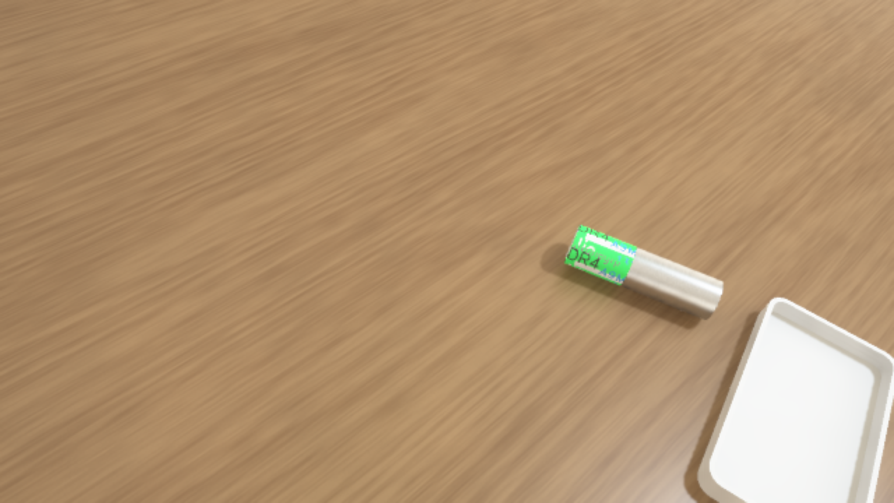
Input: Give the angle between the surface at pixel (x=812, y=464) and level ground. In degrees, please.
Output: about 0°
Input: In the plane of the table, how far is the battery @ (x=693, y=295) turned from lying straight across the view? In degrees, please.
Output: about 22°
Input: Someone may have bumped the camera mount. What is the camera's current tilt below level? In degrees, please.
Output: about 51°
